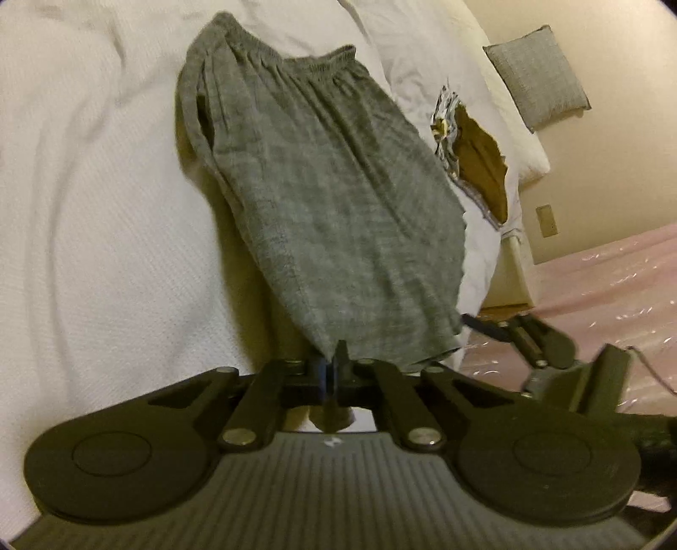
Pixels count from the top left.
1. What depth would a depth sensor at the camera report for the brown folded cloth at (482, 161)?
Approximately 66.2cm.
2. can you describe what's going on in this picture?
a black gripper is holding the edge of a grey garment with a gathered waistband, which is spread out on white bedding. further back there's a small pile of folded cloth with a brown piece, a cushion near the wall, and a shiny pink curtain or fabric. another dark gripper-like device is visible on the right.
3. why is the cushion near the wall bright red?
it isn't red, the cushion is grey.
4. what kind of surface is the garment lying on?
it's lying on a white fabric cover that looks like bedding.
